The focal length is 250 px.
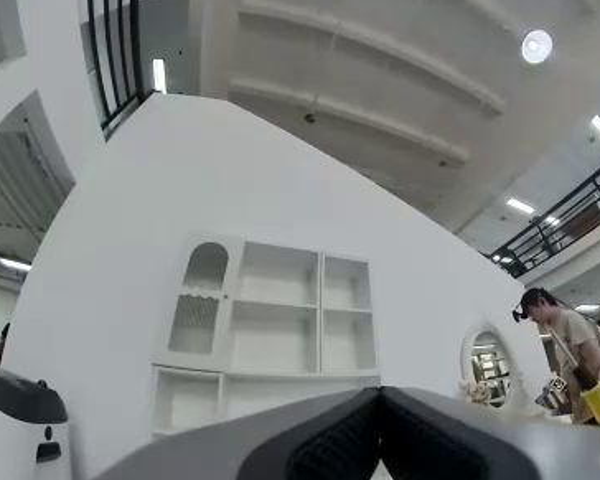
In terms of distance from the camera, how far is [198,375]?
3.081 feet

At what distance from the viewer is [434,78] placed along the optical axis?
409.5 centimetres

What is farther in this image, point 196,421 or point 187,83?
point 187,83

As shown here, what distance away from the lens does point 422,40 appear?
363.0 cm

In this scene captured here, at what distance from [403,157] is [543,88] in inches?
139.15

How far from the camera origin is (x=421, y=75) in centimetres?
412.3

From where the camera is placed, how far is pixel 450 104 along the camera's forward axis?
4.392 meters

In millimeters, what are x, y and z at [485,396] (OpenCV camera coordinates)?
(1028, 928, 1000)

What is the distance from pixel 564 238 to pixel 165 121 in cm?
592.0

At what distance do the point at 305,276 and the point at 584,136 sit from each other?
6957 millimetres

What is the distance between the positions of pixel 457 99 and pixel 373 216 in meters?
4.520

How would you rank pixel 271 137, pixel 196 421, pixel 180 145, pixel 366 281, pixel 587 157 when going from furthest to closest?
pixel 587 157
pixel 271 137
pixel 180 145
pixel 366 281
pixel 196 421

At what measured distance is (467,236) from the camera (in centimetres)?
558.3

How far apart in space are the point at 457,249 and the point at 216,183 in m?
2.054

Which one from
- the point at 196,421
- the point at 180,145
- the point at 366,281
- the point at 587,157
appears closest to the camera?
the point at 196,421

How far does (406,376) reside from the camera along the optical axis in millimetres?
1227

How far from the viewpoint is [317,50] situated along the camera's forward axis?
13.807 feet

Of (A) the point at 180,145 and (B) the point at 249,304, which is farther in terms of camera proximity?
(A) the point at 180,145

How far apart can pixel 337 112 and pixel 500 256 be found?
186.35 inches

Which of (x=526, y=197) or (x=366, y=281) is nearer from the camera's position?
(x=366, y=281)

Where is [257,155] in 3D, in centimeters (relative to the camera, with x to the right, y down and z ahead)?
(-35.5, -67.9, 207.4)

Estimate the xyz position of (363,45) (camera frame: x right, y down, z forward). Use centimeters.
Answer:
(91.5, -362.6, 395.8)

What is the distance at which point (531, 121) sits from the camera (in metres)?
3.694
